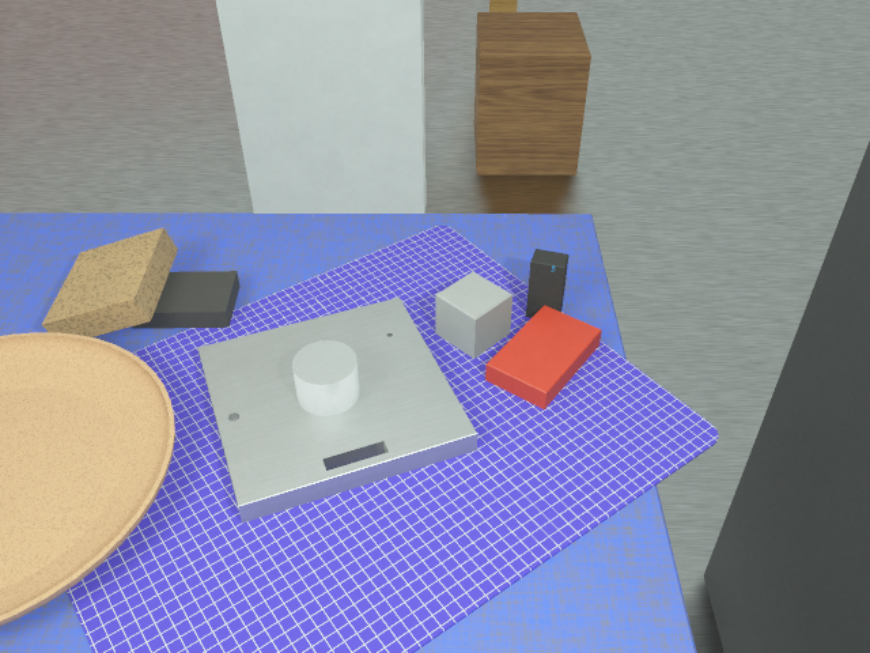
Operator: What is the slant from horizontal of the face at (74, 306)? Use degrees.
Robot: 17
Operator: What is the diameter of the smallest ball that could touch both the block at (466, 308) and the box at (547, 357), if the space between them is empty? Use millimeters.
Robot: 14
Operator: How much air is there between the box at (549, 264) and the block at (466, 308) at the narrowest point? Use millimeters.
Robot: 27
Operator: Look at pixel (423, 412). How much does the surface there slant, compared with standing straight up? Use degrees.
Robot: 90
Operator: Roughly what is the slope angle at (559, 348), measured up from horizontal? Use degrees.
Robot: 0
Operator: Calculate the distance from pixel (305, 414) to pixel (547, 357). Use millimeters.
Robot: 198
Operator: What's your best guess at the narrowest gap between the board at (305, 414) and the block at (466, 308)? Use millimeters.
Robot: 19
